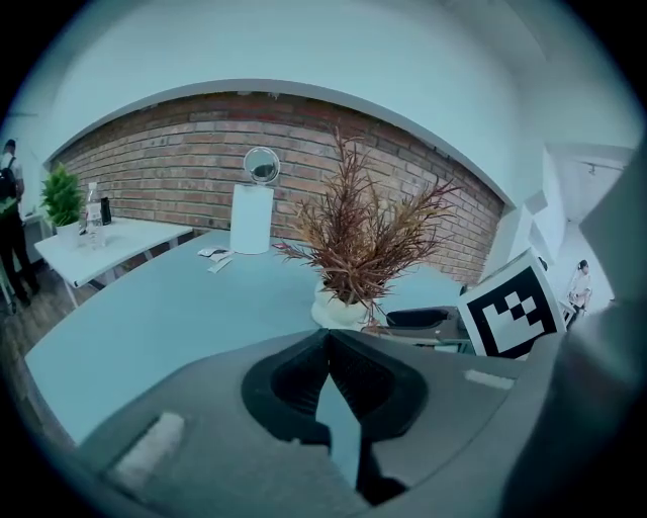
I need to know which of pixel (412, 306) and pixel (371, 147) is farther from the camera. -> pixel (371, 147)
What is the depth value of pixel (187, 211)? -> 598 mm
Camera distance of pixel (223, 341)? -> 178 mm
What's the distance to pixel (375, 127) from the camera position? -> 586 mm
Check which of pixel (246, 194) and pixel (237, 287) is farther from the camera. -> pixel (246, 194)
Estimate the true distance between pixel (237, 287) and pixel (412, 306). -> 439 mm
